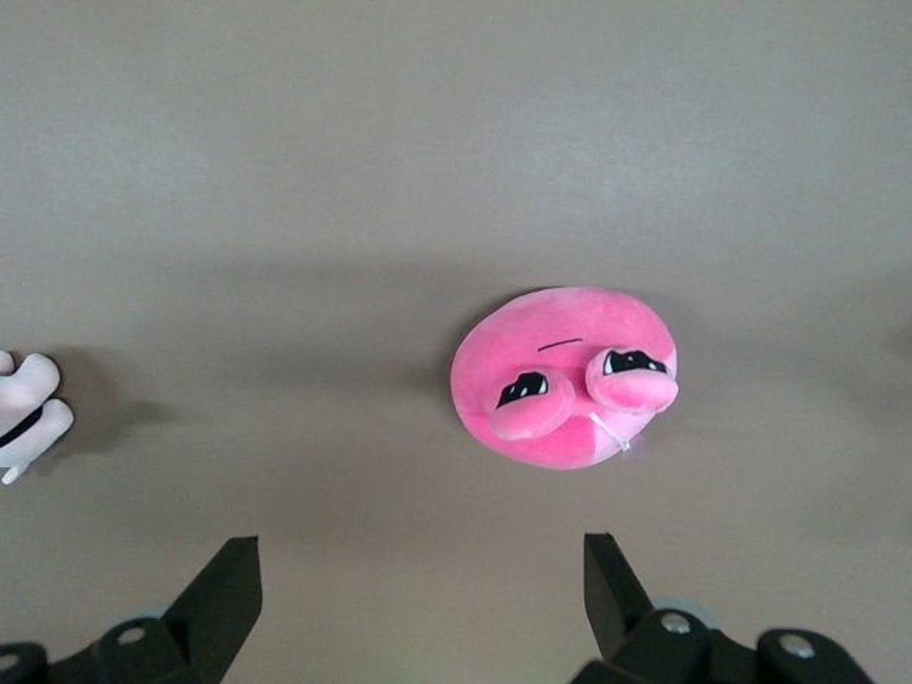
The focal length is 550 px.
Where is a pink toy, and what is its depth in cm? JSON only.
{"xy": [559, 378], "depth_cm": 37.4}
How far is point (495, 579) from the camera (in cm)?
61.0
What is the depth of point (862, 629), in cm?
57.9
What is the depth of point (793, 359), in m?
0.52
